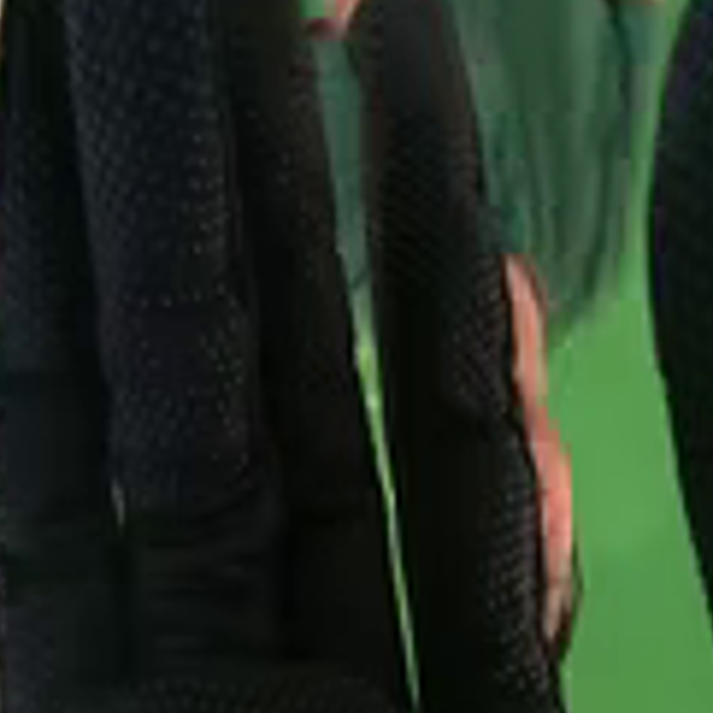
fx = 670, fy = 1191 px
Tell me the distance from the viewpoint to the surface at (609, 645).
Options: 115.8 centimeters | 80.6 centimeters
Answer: 115.8 centimeters
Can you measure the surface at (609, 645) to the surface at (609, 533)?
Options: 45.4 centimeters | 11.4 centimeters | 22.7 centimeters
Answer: 11.4 centimeters
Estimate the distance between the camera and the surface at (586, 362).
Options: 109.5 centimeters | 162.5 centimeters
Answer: 109.5 centimeters
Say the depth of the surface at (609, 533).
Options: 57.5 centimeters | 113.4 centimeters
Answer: 113.4 centimeters
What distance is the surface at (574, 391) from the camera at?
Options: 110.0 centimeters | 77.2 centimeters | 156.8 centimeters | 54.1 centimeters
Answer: 110.0 centimeters
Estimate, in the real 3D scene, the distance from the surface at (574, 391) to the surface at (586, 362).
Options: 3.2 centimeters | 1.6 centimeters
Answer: 3.2 centimeters
